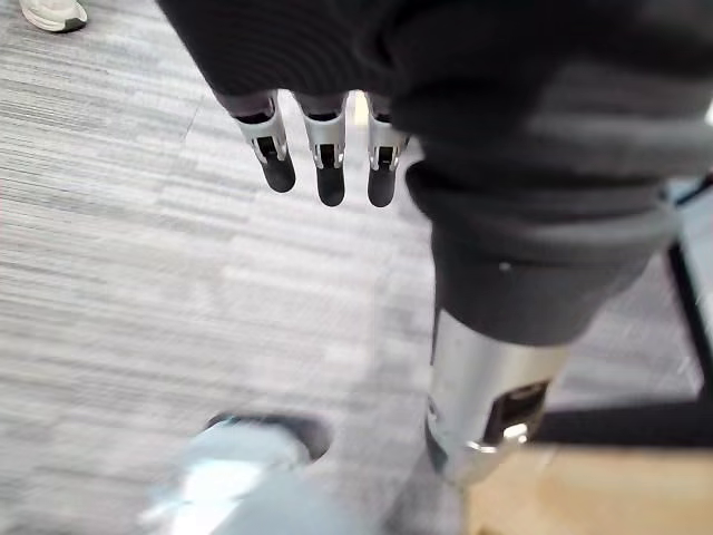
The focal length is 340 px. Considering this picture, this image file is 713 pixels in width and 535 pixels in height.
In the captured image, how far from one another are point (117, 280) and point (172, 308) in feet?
0.390

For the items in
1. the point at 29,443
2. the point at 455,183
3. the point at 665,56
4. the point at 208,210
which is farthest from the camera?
the point at 208,210

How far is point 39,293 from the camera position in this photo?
0.615 meters

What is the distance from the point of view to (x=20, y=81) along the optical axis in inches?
30.65

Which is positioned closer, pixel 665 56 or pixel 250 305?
pixel 665 56

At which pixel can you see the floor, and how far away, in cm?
(111, 279), 64.5 cm

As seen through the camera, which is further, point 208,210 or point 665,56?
point 208,210

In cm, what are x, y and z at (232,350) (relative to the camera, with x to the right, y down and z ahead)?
(-24.8, 13.5, 62.7)

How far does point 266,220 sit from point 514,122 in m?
0.745

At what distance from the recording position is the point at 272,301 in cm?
67.5

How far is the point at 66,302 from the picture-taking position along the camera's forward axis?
0.616 meters

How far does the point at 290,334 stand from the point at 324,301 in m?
0.096

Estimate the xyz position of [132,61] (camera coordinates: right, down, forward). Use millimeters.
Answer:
(-592, -547, 854)

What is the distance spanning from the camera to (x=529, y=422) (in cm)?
8.5

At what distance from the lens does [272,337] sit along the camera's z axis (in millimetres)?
647

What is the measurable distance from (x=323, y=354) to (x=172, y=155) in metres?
0.573

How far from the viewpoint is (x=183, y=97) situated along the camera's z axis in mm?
840

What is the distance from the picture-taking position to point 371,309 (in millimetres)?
703
